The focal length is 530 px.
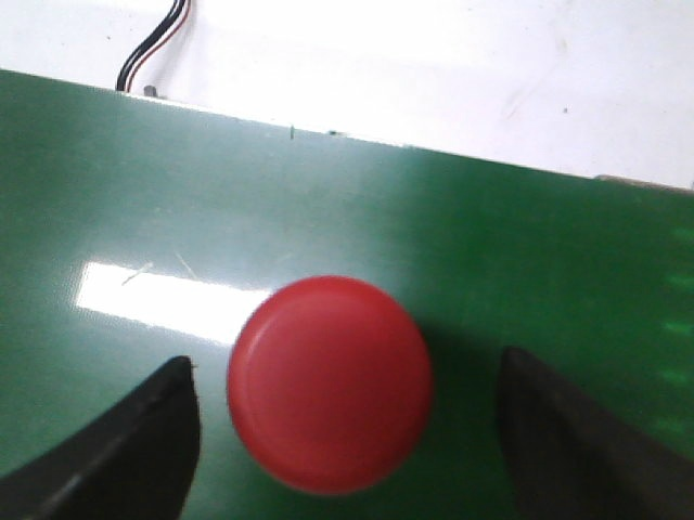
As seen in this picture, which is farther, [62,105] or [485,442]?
[62,105]

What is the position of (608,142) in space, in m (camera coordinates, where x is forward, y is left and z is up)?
(0.253, -0.125, 0.049)

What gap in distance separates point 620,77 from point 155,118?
8.52 inches

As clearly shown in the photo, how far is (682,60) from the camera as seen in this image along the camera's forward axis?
262 millimetres

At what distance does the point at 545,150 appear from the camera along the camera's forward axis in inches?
9.98

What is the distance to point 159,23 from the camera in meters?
0.27

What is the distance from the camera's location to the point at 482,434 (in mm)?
166

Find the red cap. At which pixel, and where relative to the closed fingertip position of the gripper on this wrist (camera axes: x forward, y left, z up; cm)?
[330, 384], offset (-1.5, 0.6, 0.6)

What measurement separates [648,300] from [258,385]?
0.440 ft

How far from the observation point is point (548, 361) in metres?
0.17

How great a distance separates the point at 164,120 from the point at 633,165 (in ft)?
0.68

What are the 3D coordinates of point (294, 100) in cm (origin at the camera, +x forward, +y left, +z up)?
(26.3, 2.4, 7.2)

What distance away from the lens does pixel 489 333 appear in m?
0.17

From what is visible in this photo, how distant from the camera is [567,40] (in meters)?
0.27

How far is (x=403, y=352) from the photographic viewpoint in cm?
10.4

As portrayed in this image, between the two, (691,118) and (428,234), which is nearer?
(428,234)

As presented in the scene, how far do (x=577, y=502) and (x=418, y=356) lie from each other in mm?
35

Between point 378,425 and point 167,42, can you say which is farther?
point 167,42
